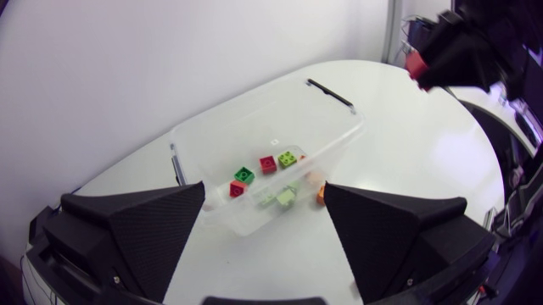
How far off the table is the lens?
~36.5 centimeters.
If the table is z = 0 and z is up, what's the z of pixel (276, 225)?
~0.0 centimeters.
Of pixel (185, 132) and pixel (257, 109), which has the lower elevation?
Pixel (257, 109).
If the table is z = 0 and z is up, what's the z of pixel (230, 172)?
~2.4 centimeters.
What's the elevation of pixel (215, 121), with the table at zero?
~15.6 centimeters.
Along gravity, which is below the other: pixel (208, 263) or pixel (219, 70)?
Pixel (208, 263).
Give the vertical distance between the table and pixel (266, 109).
~13.4 centimeters.
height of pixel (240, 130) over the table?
~11.4 centimeters.
